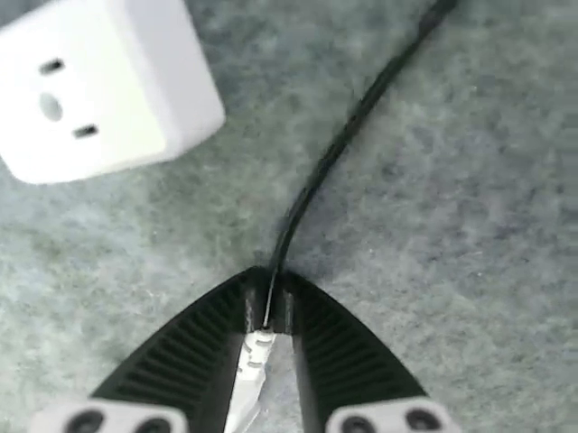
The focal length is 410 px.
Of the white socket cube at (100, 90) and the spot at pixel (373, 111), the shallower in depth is the white socket cube at (100, 90).
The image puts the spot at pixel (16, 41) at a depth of 81 mm.
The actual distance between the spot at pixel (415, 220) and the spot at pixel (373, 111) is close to 33 mm.
